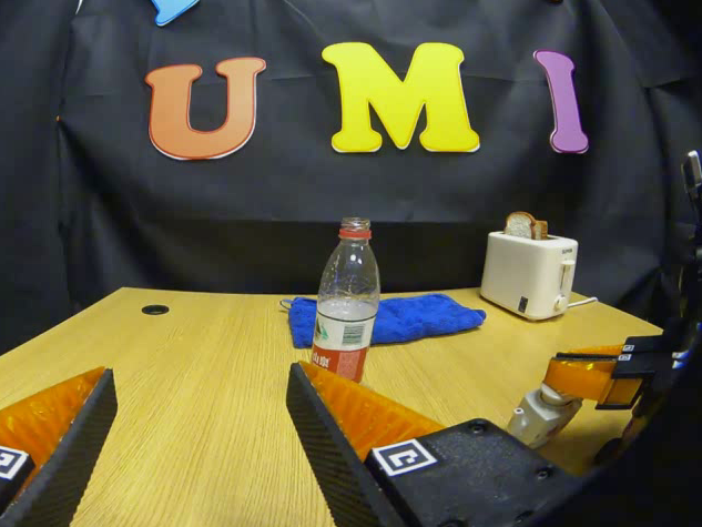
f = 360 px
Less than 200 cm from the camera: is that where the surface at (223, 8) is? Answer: yes
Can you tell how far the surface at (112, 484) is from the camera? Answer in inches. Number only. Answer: 6.5
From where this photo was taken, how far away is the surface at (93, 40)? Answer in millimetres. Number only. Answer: 580
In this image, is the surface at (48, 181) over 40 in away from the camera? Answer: no
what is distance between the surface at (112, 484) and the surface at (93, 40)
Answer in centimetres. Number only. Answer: 108.9
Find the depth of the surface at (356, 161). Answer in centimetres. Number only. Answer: 72.2
